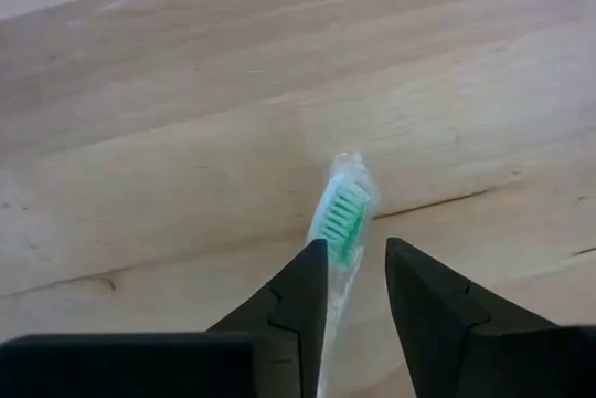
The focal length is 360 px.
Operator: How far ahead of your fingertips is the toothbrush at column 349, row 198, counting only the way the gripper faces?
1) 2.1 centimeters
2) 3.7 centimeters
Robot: 1
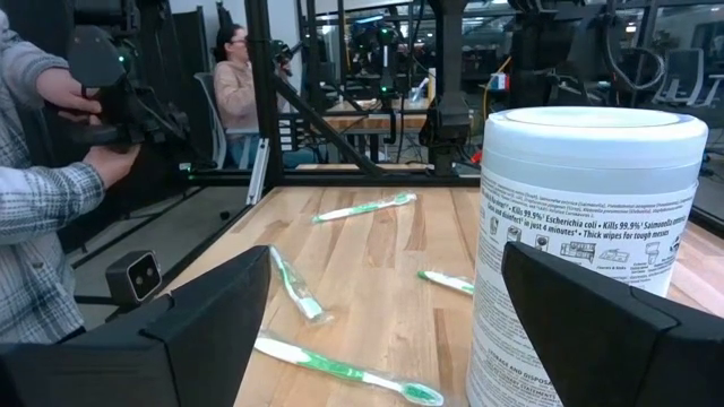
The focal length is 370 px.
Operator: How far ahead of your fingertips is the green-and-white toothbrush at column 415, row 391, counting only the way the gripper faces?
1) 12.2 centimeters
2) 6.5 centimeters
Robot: 1
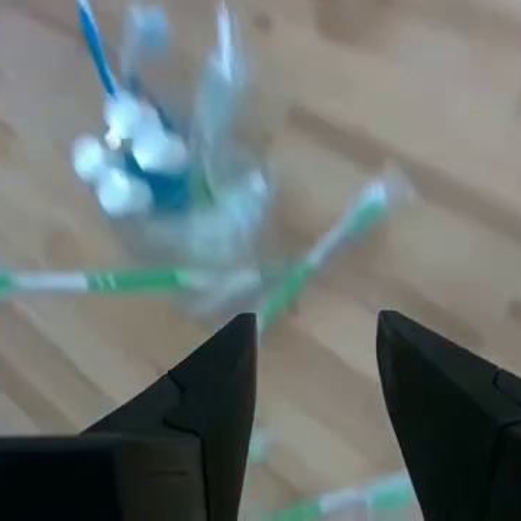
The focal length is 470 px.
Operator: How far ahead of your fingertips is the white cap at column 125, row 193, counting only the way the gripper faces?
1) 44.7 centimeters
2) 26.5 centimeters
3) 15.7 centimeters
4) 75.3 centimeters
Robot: 3
